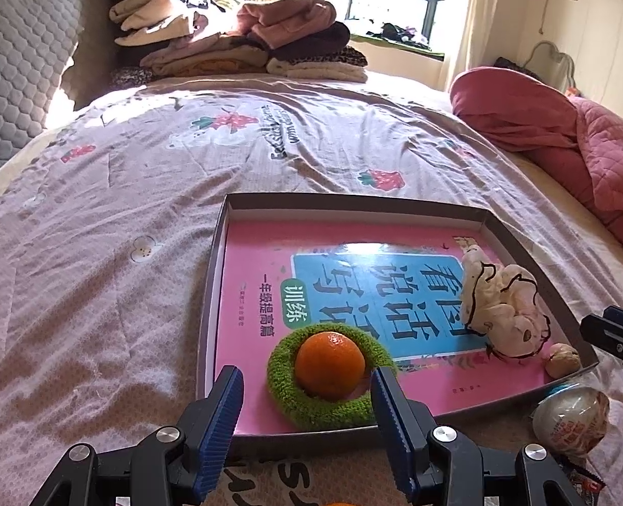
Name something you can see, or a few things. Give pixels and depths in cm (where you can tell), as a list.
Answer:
- walnut (561, 359): 17.6 cm
- shallow grey box (213, 299): 20.8 cm
- pink book (254, 248): 27.6 cm
- sheer drawstring pouch (504, 299): 19.6 cm
- green knitted ring (295, 407)
- orange (329, 364): 15.9 cm

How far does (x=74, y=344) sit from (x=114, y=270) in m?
0.075

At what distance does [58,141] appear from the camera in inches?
17.43

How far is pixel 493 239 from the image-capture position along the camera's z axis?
1.076 feet

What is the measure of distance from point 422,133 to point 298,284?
49.9 centimetres

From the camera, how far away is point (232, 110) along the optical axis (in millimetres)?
565

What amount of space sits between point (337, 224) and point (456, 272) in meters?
0.127

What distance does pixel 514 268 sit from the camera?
0.704 feet

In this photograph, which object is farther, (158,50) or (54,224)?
(158,50)

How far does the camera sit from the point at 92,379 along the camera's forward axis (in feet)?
0.520

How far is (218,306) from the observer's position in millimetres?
221

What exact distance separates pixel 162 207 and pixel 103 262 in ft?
0.299

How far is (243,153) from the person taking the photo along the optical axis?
42.5cm

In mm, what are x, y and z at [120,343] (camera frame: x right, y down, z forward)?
(-132, 59, 182)

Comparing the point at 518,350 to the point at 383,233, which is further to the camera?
the point at 383,233

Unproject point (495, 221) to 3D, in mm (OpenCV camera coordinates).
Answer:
(217, -44, 327)

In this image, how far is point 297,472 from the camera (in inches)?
5.38

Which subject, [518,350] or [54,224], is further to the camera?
[54,224]
